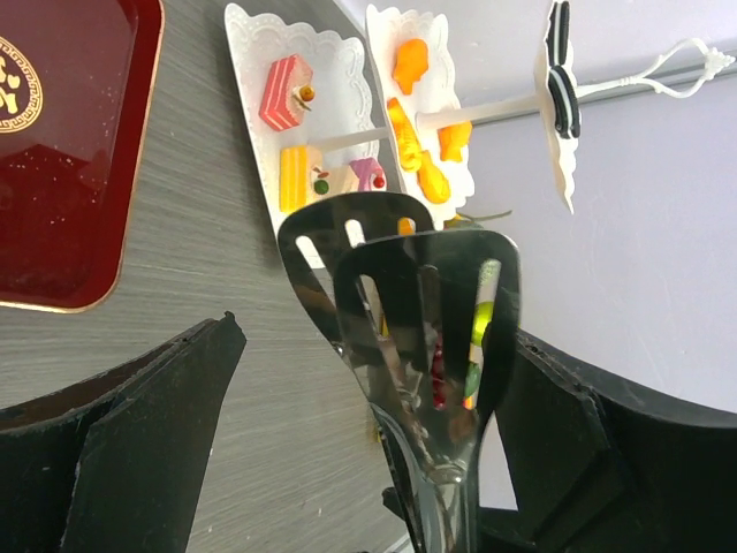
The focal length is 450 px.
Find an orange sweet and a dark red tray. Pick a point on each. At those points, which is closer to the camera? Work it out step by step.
Orange sweet: pixel (412, 58), depth ~ 39.8 cm
Dark red tray: pixel (81, 58), depth ~ 28.4 cm
Comparison: 28.4 < 39.8
Closer: dark red tray
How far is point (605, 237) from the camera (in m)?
0.749
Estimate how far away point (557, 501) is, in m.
0.095
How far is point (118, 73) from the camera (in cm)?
30.5
